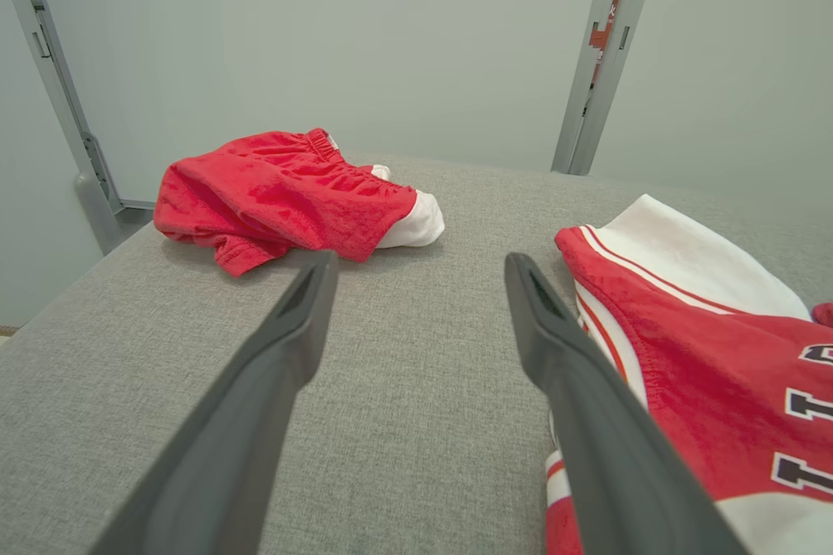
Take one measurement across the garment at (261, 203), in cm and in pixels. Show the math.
Actual size ≈ 18.2 cm
Endpoints: (155, 216), (403, 186)
Apparent size = √((403 − 155)² + (216 − 186)²) = 250 px
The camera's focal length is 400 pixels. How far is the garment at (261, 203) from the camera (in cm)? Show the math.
Depth = focal length × actual size ÷ apparent size = 400 × 18.2 ÷ 250 = 29.1 cm
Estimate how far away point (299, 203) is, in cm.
27.1
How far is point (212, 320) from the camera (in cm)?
24.8
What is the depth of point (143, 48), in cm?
73.3
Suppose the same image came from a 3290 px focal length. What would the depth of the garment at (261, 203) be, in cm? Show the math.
Depth = focal length × actual size ÷ apparent size = 3290 × 18.2 ÷ 250 = 239.5 cm
